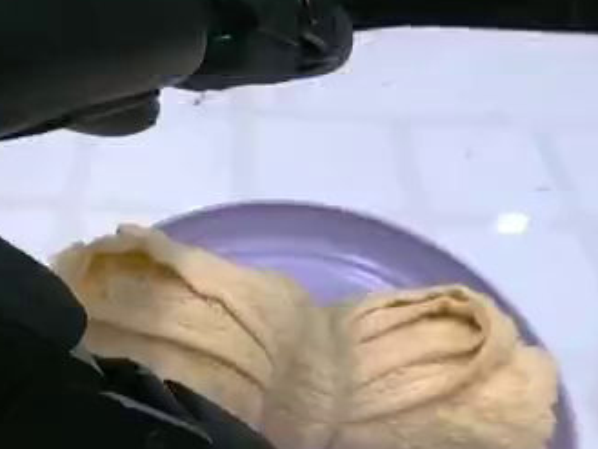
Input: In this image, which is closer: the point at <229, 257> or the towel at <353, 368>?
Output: The towel at <353, 368> is closer to the camera.
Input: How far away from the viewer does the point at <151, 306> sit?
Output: Its depth is about 223 millimetres.
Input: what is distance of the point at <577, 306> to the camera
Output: It's 340 millimetres away.
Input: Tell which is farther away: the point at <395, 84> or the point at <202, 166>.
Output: I'd go with the point at <395, 84>.
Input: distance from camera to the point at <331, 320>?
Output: I'd estimate 247 millimetres.
